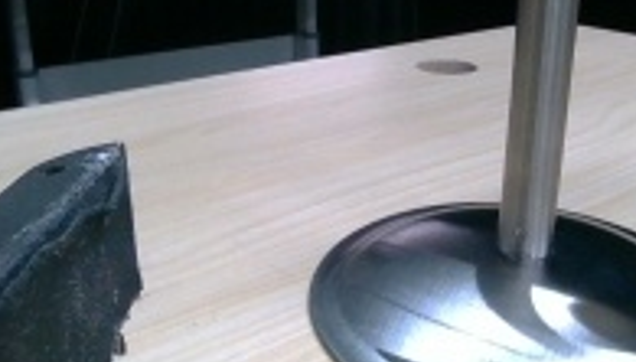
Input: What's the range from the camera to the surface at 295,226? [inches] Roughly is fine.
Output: 12 in
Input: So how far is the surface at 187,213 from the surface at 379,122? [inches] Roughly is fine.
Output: 6 in
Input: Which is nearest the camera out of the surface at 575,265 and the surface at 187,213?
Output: the surface at 575,265
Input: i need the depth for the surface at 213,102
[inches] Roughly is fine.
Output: 19 in
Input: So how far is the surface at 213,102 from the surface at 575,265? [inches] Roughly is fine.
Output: 11 in
